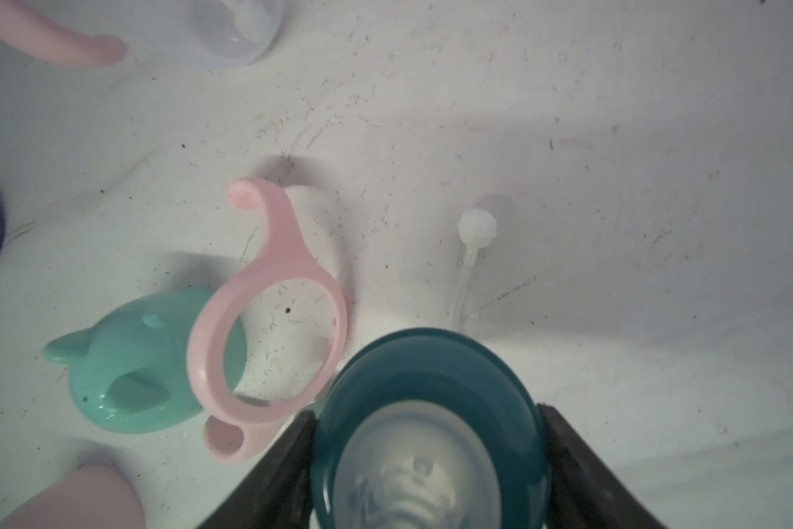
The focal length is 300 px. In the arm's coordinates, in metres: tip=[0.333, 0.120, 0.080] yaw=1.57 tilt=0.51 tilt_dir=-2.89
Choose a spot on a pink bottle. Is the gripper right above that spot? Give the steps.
Pink bottle: at (91, 500)
Spot straight below the gripper: (443, 360)
Error right in the picture ≈ -0.203 m
Error up in the picture ≈ -0.082 m
Picture right, in the arm's axes = (cos(yaw), sin(yaw)) = (cos(1.57), sin(1.57)) = (0.001, 1.000)
Picture up, in the arm's axes = (-sin(yaw), cos(yaw)) = (-1.000, 0.001)
Move = error right × picture right + error up × picture up = -0.203 × (0.001, 1.000) + (-0.082) × (-1.000, 0.001) = (0.082, -0.203) m
Goal = tip + move = (0.333, 0.120) + (0.082, -0.203) = (0.415, -0.083) m
Distance to move = √(0.082² + (-0.203)²) = 0.219 m
Lined up (within 0.02 m)? 0.219 ≥ 0.02, so no
